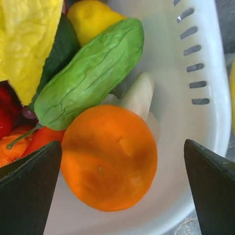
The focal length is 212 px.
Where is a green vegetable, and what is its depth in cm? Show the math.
Location: (90, 73)
Opposite edges: (70, 61), (106, 96)
Size in pixels = √((106 − 70)² + (96 − 61)²) = 50 px
Actual size ≈ 4.0 cm
Depth = focal length × actual size / size in pixels = 212 × 4.0 / 50 = 17.0 cm
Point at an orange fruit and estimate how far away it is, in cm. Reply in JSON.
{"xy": [110, 162], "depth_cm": 14.4}
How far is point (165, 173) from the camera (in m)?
0.168
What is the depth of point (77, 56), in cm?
17.2
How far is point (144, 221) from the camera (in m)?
0.147
